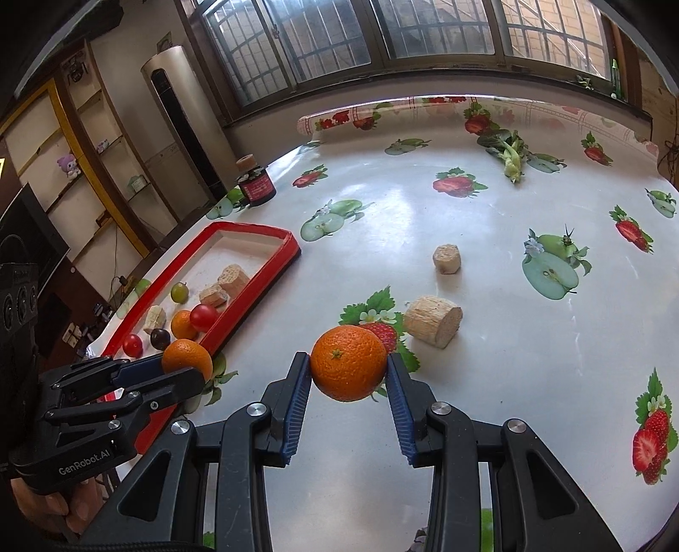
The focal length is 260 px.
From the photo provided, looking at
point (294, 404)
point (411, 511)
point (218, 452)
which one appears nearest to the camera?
point (218, 452)

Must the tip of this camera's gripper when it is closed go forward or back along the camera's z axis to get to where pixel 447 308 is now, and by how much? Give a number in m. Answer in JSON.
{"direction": "forward", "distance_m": 0.034}

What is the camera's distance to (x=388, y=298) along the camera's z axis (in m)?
0.220

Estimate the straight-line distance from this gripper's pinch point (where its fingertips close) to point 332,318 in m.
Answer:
0.096

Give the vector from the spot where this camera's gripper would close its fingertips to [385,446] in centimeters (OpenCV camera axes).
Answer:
(2.4, 6.1, 1.4)

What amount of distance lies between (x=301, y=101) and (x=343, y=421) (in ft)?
5.614

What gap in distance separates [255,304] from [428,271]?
0.177 m

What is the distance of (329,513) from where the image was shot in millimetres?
121

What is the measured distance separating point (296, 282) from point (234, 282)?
0.067m

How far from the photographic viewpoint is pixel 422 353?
179mm

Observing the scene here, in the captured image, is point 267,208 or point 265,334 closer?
point 265,334

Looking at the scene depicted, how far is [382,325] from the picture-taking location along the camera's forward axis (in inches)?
8.07

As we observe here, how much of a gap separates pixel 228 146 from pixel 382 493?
7.212ft

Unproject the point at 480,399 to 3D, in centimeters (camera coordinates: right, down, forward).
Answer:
(8.7, 7.0, 14.4)

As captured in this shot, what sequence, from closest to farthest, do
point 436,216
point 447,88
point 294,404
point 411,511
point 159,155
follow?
1. point 294,404
2. point 411,511
3. point 436,216
4. point 447,88
5. point 159,155

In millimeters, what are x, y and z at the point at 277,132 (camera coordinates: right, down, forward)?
(-487, -1132, 1558)

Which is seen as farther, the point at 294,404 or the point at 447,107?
the point at 447,107

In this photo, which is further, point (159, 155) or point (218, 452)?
point (159, 155)

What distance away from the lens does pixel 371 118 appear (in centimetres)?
51.2

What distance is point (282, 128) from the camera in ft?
4.948

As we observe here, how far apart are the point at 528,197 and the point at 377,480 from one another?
0.339 metres

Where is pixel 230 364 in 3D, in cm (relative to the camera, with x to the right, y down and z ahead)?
(-10.8, 6.7, 22.0)

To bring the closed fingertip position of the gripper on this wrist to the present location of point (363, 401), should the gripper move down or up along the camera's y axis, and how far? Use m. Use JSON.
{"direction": "down", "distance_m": 0.038}

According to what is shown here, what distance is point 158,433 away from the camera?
0.176 metres

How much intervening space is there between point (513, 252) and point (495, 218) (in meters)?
0.055

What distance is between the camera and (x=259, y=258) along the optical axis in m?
0.314

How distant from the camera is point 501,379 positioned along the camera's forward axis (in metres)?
0.147
